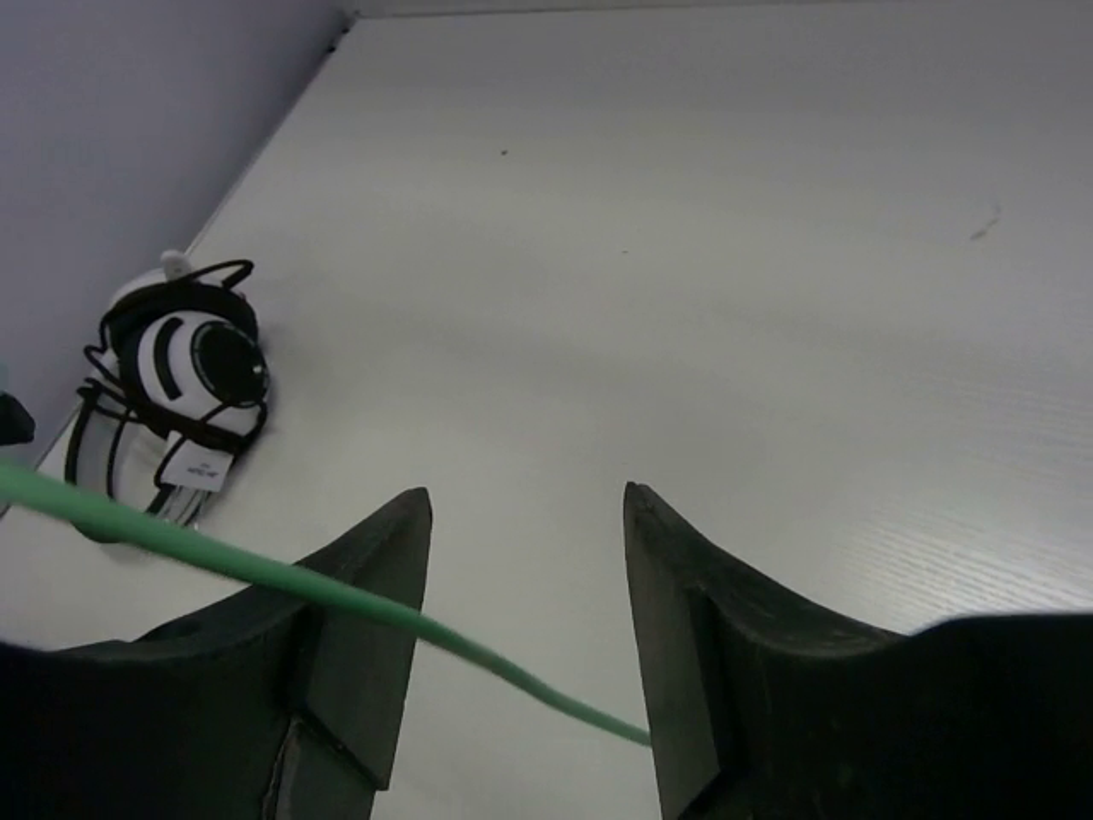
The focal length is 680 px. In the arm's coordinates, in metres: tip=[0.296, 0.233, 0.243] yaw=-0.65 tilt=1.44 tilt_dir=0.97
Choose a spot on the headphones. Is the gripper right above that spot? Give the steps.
Headphones: pixel (176, 359)
Where the gripper would land: (708, 676)
Gap right in the image ≈ -0.300 m
Gap up in the image ≈ 0.201 m
Image right, in the arm's axes = (cos(yaw), sin(yaw)) = (cos(-0.65), sin(-0.65)) = (0.796, -0.605)
Image up, in the arm's axes = (-sin(yaw), cos(yaw)) = (0.605, 0.796)
Move = gap right * image right + gap up * image up = -0.300 * (0.796, -0.605) + 0.201 * (0.605, 0.796) = (-0.117, 0.341) m
Goal = tip + move = (0.296, 0.233) + (-0.117, 0.341) = (0.179, 0.574) m
Distance to move = sqrt((-0.117)^2 + 0.341^2) = 0.361 m
Lined up (within 0.02 m)? 0.361 >= 0.02, so no
